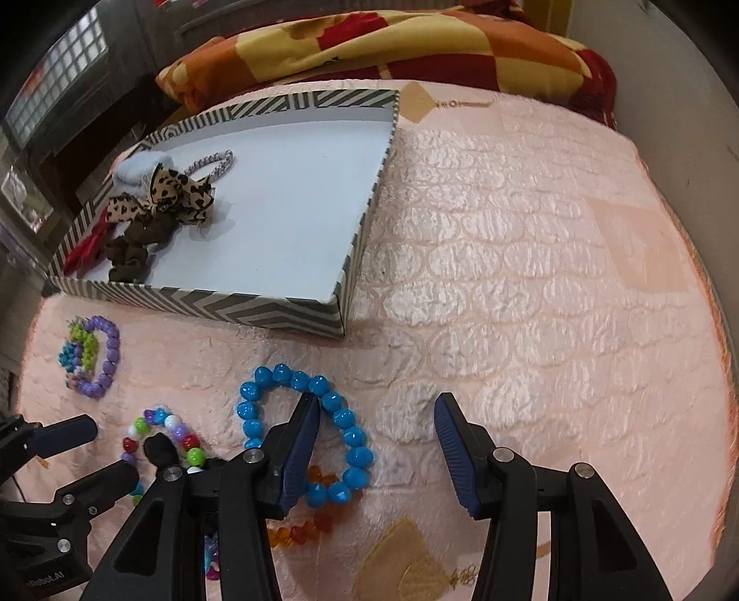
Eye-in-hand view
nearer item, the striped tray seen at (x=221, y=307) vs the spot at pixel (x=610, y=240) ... striped tray seen at (x=221, y=307)
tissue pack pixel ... not visible
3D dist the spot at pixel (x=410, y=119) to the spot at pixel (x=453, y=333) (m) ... 0.226
